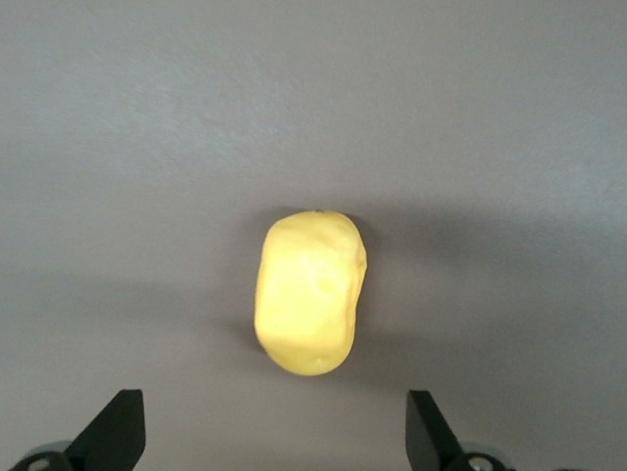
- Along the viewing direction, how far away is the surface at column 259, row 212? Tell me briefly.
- The surface at column 259, row 212 sits about 26.6cm away.
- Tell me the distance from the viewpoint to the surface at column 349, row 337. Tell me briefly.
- I'd estimate 23.2cm.
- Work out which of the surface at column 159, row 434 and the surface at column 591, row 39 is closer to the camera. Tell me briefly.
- The surface at column 591, row 39, it seems.
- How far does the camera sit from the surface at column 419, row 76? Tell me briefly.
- I'd say 25.1cm.
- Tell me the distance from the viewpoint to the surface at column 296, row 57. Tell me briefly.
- Roughly 25.3cm.
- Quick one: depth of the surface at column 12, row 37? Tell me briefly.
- It's roughly 25.8cm from the lens.
